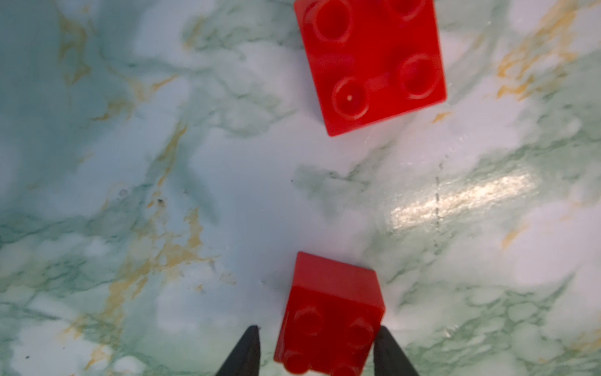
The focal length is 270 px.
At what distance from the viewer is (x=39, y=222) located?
0.11 meters

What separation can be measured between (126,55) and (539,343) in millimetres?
186

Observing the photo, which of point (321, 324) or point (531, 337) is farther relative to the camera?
point (531, 337)

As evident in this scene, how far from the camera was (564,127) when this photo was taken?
8.4 cm

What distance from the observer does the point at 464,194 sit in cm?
9.2

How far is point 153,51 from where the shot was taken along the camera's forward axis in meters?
0.09

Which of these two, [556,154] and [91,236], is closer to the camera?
[556,154]

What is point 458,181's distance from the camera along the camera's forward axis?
9.1cm

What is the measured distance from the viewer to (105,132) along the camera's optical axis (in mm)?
96

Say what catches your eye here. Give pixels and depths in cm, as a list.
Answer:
- single lego brick (329, 320): 8.8 cm

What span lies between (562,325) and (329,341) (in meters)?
0.10

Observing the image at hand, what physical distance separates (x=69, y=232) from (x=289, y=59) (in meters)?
0.10

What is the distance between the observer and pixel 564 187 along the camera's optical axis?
0.09 meters

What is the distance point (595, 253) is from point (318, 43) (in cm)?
12.3

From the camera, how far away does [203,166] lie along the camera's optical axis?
3.80 inches

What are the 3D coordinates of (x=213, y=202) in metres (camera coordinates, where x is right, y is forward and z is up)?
(-0.032, 0.100, -0.005)

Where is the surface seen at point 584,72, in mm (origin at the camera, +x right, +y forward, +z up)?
(87, 79, 33)
